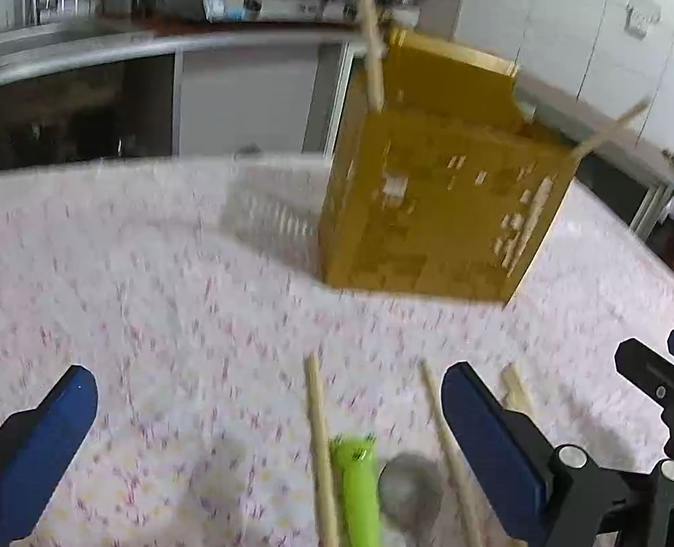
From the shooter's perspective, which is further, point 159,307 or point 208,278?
point 208,278

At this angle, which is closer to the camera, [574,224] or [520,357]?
[520,357]

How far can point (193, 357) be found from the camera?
0.219 metres

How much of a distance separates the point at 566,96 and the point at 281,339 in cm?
166.2

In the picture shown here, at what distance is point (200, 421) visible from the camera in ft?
0.632

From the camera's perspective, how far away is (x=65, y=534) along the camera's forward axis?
128mm

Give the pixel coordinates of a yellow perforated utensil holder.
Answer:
(437, 200)

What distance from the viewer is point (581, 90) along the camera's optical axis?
146.4 centimetres

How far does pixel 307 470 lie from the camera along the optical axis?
18.8cm

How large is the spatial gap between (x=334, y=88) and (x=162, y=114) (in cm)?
58.6

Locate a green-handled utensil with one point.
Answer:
[359, 499]

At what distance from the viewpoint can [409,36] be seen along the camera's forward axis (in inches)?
10.01

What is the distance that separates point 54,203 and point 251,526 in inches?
11.34

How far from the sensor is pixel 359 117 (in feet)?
0.763

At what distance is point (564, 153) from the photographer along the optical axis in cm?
23.8

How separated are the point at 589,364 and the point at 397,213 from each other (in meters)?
0.203

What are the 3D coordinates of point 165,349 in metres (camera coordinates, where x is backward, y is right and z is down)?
(-0.218, -0.094, 0.043)

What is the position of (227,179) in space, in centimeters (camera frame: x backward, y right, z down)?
(-36.2, -9.7, -8.5)

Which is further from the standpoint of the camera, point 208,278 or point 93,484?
point 208,278

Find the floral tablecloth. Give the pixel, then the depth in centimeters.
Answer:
(64, 295), 22.3 centimeters

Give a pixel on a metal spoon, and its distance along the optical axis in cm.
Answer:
[410, 492], 18.8 cm

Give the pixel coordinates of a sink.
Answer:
(16,51)
